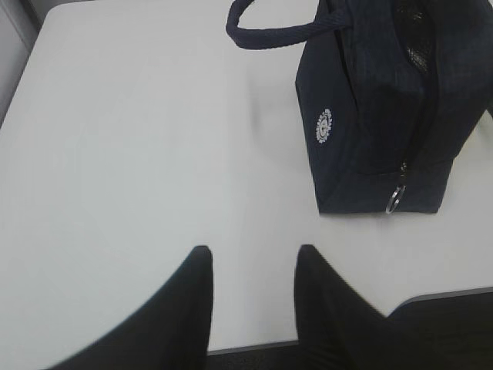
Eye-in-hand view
the bag located at (377, 116) depth along approach from the jaw tips:
184 mm
the bag located at (377, 116) vertical alignment error from the gripper's centerline, hand camera:
9 mm up
lateral gap from the gripper to the bag located at (377, 116):
96 mm right
